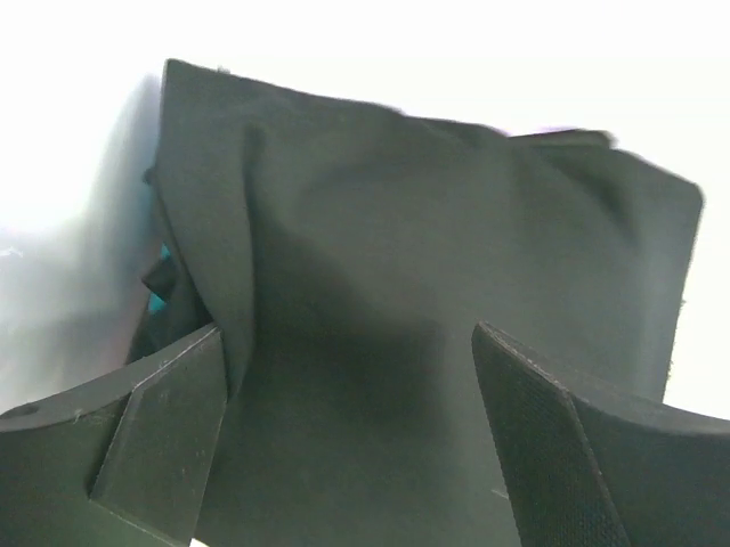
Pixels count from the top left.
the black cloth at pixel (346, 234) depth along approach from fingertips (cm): 4
